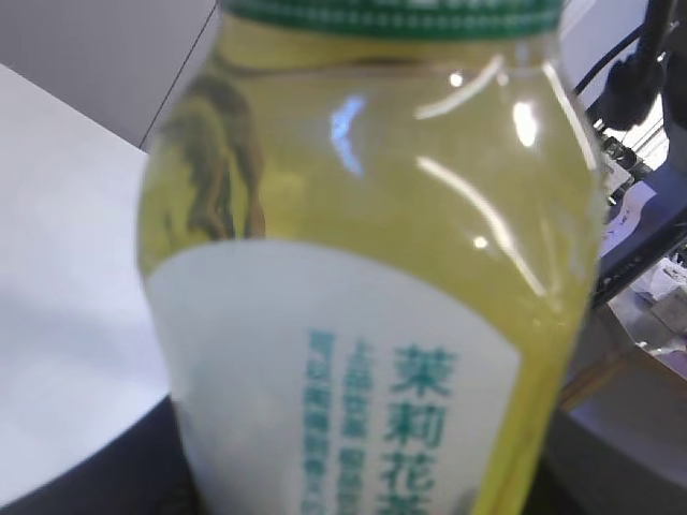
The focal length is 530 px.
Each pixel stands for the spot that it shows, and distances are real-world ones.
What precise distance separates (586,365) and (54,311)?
109.4 centimetres

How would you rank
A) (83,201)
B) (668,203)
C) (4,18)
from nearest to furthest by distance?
(668,203), (83,201), (4,18)

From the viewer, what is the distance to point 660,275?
1.781m

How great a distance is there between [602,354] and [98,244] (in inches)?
41.84

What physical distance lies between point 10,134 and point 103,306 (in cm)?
24.1

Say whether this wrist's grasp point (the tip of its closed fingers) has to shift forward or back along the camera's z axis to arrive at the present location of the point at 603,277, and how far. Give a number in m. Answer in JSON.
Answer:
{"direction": "forward", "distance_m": 0.284}

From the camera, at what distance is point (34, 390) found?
374 mm

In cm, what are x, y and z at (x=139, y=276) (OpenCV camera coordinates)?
(-20.1, 3.6, 51.9)

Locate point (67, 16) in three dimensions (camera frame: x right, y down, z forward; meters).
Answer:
(-0.440, -0.355, 0.846)

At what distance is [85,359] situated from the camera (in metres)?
0.416

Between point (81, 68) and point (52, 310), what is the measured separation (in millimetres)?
604

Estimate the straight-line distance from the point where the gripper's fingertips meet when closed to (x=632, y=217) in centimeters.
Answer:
35.1

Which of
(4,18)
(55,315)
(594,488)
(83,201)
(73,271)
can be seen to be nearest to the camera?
(594,488)

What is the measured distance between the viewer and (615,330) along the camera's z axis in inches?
47.38

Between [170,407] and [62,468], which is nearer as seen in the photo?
[170,407]

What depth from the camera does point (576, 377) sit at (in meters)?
1.167

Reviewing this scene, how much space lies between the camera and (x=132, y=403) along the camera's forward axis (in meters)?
0.412

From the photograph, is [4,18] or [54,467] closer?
[54,467]

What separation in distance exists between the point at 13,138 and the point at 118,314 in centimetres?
24.5

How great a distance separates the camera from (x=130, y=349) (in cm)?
45.0

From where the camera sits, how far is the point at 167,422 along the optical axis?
84 mm

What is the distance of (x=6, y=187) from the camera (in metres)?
0.504

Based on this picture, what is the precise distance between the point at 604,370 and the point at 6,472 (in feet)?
3.656

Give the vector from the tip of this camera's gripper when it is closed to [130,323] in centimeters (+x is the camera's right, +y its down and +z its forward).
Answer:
(-19.1, 4.2, 35.0)

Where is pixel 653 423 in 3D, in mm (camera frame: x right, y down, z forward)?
(681, 405, 1175)

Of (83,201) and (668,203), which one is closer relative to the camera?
(668,203)

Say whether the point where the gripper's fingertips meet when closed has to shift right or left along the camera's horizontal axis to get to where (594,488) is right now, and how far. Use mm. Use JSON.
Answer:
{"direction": "right", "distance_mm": 29}
